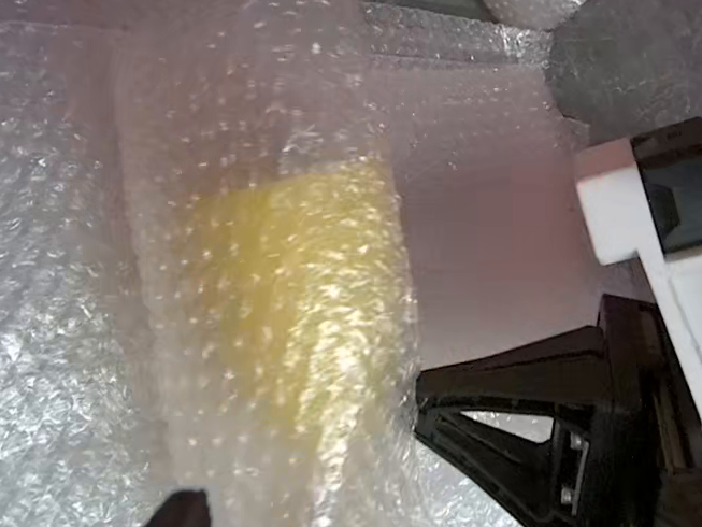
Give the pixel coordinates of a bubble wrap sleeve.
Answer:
(258, 94)

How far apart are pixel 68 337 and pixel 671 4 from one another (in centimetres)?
59.0

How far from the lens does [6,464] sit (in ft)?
0.991

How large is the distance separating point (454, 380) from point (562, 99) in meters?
0.320

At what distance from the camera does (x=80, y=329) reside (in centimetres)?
30.0

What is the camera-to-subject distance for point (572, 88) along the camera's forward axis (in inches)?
21.08

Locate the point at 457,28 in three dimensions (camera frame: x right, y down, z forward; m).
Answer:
(0.067, -0.139, 0.435)

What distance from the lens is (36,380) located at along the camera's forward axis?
297mm

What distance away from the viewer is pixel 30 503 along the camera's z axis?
0.307m

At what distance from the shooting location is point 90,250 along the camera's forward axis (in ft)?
0.995

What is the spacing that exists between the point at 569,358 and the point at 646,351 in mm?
28

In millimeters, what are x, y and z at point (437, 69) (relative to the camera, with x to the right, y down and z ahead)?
(52, -110, 422)

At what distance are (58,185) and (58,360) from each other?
0.062 m

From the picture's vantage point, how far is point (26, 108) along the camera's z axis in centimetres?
29.5

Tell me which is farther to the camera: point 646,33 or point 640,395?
point 646,33

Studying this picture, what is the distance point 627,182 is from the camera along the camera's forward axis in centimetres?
20.8
